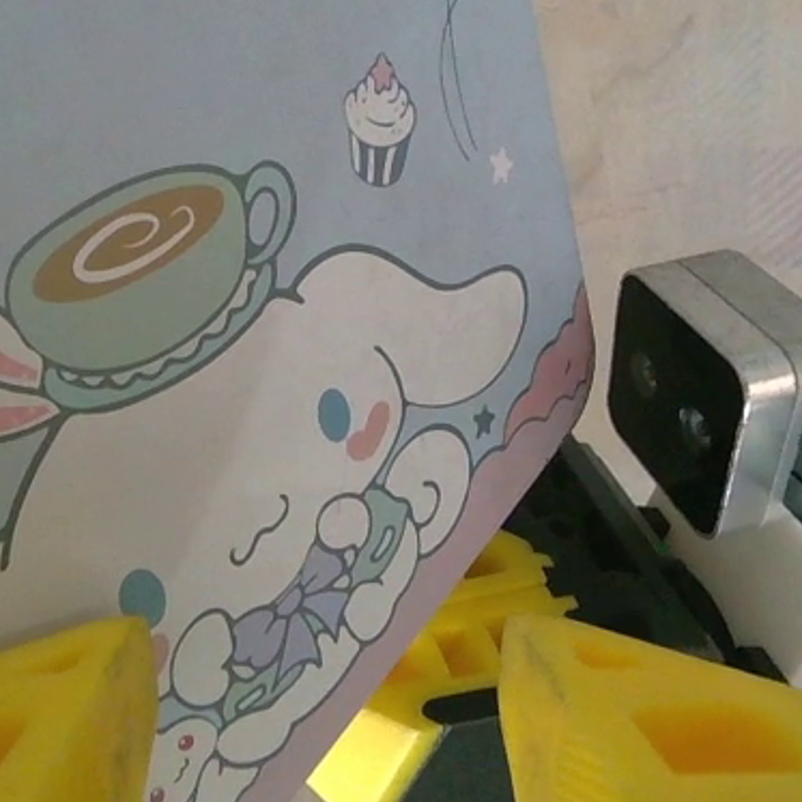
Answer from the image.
Q1. How much lateral travel brings the tool tip in line with the pale blue cartoon-printed tin box at pixel (x=108, y=241) (cm)?
A1. left by 2.3 cm

Q2. wrist cam: the pale blue cartoon-printed tin box at pixel (x=108, y=241) above or below the jaws' center line, how far
Give it in cm.
A2. up by 4.3 cm

Q3. How far forward along the tool axis does the pale blue cartoon-printed tin box at pixel (x=108, y=241) sit relative to the gripper's fingertips (cm)?
A3. 1.6 cm

